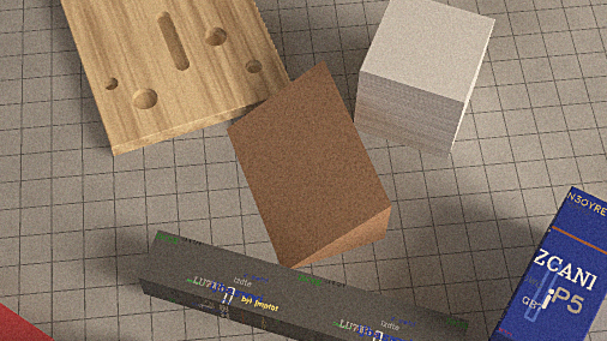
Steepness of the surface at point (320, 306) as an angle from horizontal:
0 deg
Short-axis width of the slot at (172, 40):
1 cm
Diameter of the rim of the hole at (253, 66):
1 cm
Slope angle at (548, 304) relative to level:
0 deg
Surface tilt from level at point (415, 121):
90 deg
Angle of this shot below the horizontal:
60 deg
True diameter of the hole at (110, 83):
1 cm
